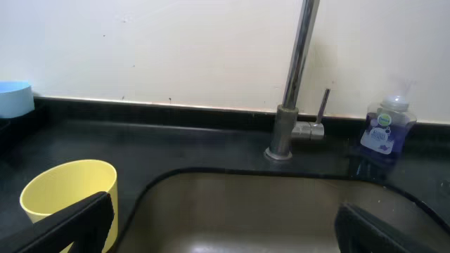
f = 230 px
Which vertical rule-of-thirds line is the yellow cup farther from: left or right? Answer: right
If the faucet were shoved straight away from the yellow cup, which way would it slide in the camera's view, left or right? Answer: right
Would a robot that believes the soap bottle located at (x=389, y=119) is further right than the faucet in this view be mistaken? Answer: no
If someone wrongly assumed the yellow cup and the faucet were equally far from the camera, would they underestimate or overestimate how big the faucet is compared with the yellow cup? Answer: underestimate
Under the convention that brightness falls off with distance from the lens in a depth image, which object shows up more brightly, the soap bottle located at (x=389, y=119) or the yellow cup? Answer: the yellow cup
